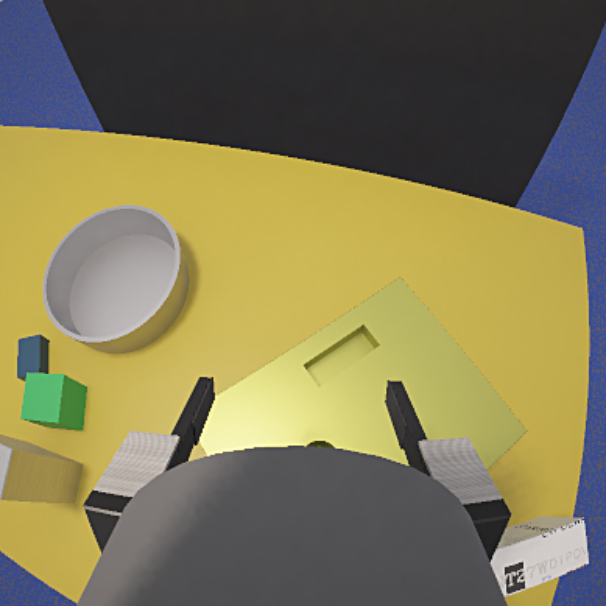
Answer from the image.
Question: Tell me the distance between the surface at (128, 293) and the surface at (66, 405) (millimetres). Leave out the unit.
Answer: 127

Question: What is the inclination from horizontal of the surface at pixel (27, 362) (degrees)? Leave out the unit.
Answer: 0

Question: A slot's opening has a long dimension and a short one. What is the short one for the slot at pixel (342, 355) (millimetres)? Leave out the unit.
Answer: 20

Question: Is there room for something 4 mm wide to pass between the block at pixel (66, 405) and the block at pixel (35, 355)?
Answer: Yes.

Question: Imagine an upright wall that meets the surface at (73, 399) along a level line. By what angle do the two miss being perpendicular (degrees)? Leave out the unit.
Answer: 90

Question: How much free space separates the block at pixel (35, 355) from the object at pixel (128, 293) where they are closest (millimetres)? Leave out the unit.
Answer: 27

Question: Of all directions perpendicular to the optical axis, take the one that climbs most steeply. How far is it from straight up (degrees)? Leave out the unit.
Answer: 65

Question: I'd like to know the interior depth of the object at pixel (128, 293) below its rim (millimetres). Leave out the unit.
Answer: 40

